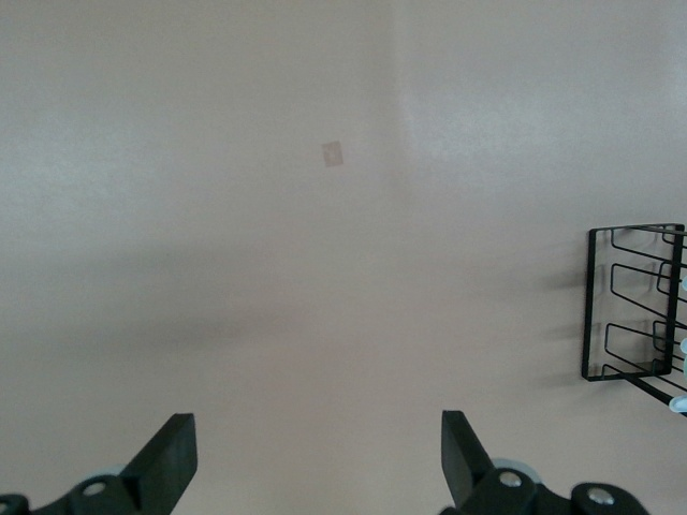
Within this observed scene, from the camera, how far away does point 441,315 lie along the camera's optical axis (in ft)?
1.92

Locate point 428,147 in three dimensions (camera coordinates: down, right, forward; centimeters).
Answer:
(-14.9, 10.7, 54.0)

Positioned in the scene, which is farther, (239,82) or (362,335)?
(362,335)

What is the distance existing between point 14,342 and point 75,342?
79 millimetres

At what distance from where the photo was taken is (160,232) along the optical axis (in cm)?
53.8

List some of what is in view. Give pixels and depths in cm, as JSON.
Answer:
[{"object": "holder", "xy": [636, 306], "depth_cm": 60.0}]

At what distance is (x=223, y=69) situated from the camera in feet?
1.66

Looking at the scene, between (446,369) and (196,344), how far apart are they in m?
0.35

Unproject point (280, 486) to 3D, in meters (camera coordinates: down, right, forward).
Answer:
(0.335, -0.099, 0.617)

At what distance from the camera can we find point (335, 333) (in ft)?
1.90

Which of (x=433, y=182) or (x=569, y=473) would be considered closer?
(x=433, y=182)

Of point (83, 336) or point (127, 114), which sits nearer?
point (127, 114)

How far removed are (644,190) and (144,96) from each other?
2.202 ft

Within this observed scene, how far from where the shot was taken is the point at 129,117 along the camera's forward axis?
0.51 metres

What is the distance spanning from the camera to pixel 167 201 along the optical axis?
0.53 metres

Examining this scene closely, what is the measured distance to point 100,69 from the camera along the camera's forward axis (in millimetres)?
497

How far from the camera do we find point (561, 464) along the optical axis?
641 mm

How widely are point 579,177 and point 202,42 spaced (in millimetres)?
516
